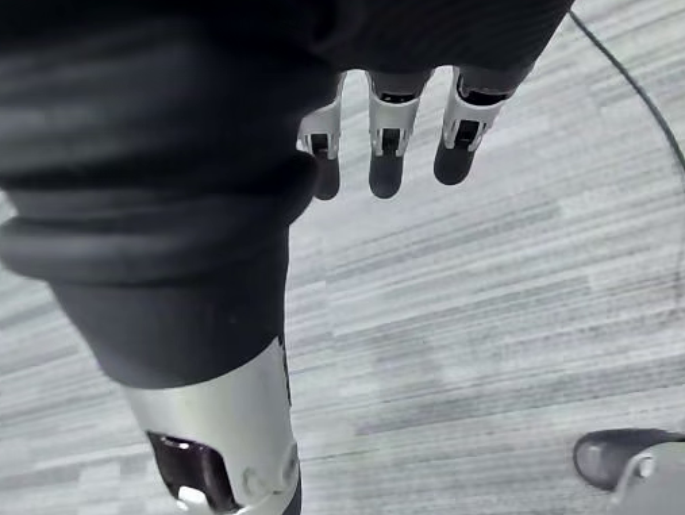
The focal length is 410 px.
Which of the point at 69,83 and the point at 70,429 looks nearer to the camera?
the point at 69,83

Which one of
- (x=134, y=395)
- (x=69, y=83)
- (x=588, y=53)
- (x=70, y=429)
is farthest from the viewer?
(x=70, y=429)

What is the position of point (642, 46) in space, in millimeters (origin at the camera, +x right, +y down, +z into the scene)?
(426, -299, 593)

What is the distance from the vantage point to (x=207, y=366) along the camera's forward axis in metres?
0.060

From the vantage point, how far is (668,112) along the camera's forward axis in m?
0.554

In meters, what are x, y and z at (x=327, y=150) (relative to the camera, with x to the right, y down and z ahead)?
(-0.005, -0.039, 0.151)

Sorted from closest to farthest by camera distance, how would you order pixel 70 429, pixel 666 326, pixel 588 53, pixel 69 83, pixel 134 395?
1. pixel 69 83
2. pixel 134 395
3. pixel 666 326
4. pixel 588 53
5. pixel 70 429

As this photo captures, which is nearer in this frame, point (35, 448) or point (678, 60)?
point (678, 60)

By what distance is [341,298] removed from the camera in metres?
0.663

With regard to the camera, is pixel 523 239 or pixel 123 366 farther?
pixel 523 239

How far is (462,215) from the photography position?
2.045 feet

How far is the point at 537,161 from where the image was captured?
60.6cm

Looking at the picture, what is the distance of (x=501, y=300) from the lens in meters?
0.570

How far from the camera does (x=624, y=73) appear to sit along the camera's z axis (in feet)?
1.965

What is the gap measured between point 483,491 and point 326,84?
590mm

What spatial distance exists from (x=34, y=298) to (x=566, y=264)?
1.208 meters

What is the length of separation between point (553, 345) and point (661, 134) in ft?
1.067

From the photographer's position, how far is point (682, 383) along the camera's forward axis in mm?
481

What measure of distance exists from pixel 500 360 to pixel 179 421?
1.827 ft

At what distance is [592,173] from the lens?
1.884ft

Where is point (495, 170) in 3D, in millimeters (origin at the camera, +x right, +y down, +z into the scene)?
(231, -131, 626)

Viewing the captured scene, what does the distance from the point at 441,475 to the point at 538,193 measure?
41.4 centimetres

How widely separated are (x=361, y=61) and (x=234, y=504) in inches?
3.21
